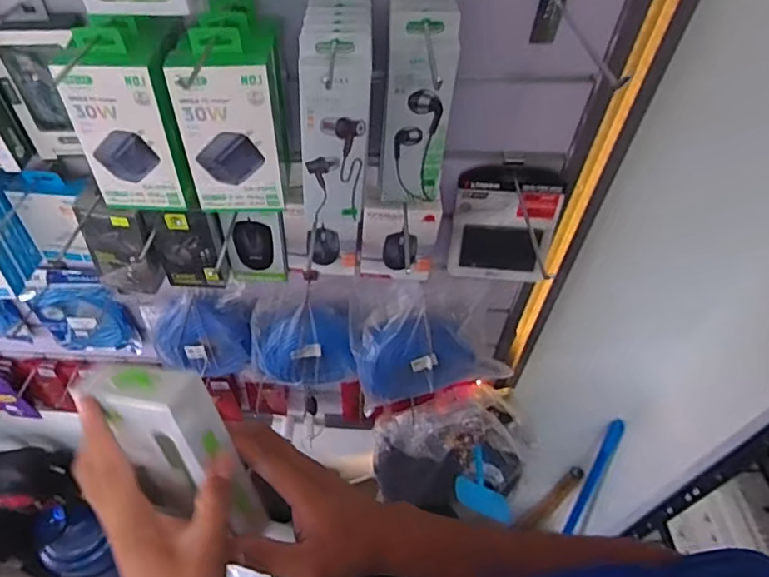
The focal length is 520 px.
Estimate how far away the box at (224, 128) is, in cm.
51.1
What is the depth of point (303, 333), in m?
0.83
